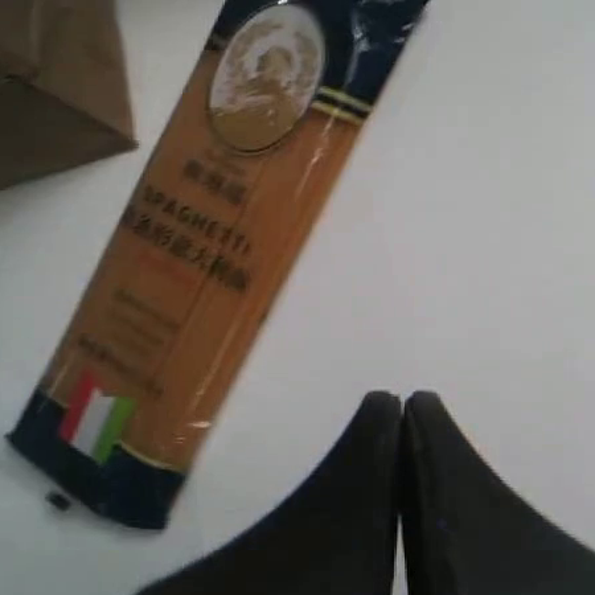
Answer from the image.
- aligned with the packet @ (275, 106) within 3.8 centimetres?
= no
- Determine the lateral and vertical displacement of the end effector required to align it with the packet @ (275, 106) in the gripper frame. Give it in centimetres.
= left: 5.2; up: 4.8
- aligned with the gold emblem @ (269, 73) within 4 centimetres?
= no
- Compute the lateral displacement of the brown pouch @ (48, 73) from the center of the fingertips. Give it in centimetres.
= left: 14.7
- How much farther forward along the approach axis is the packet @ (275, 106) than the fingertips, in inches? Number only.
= 8.2
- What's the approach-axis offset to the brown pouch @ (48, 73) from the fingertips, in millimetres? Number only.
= 197
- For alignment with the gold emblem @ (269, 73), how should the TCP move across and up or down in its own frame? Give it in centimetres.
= left: 5.6; up: 6.2
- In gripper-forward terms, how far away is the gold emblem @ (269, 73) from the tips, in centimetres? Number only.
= 21.5
